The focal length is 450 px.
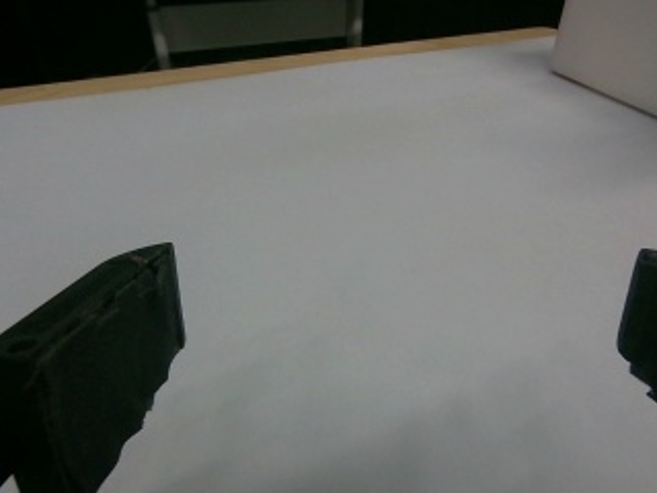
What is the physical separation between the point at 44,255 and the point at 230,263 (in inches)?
3.48

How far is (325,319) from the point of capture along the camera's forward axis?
19.3 cm

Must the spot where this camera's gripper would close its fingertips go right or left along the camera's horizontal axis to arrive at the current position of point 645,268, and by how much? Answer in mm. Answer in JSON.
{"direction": "right", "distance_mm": 40}

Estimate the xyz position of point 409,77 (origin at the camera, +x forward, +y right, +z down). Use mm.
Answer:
(423, 78, -162)

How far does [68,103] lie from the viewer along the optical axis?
356 mm

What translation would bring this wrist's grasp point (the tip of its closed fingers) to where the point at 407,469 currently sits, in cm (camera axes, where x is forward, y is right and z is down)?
(3.2, 0.8, 6.6)

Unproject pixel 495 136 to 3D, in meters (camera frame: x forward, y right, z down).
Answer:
(0.331, 0.127, -0.084)

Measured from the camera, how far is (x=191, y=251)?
8.86 inches

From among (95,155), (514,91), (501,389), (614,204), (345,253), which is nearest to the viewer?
(501,389)

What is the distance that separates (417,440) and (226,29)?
178.1cm

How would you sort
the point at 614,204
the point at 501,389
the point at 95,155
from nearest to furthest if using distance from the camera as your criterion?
the point at 501,389 < the point at 614,204 < the point at 95,155

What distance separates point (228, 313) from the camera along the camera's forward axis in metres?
0.195

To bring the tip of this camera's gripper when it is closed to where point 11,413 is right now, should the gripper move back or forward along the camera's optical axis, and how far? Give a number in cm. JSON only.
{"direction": "back", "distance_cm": 5.3}

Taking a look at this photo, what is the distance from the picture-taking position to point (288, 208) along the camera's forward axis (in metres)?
0.254

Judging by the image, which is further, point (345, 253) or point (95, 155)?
point (95, 155)

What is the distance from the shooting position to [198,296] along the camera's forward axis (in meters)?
0.202

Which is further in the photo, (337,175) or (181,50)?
(181,50)

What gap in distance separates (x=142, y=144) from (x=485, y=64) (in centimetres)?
34.9

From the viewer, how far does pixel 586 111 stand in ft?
1.218

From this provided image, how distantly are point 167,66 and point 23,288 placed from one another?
1609 mm

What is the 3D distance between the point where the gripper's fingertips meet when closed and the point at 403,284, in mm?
99

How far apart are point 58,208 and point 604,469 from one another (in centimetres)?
27.9

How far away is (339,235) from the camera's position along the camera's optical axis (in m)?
0.236

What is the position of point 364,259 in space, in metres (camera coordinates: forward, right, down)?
(0.222, 0.018, 0.007)

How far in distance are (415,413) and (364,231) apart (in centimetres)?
10.7

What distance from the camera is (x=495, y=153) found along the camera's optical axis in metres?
0.310

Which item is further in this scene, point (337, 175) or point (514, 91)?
point (514, 91)
